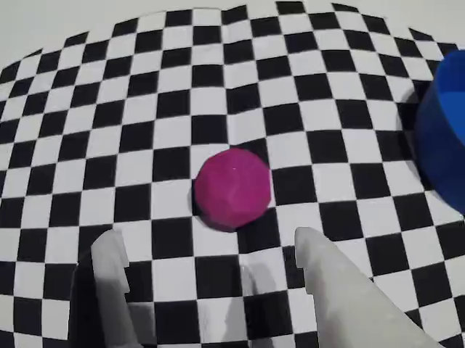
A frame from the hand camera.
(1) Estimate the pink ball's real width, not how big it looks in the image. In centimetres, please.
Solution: 4cm
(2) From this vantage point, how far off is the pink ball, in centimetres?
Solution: 16cm
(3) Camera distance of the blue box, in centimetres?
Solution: 18cm
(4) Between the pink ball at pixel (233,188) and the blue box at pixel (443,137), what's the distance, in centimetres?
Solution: 10cm
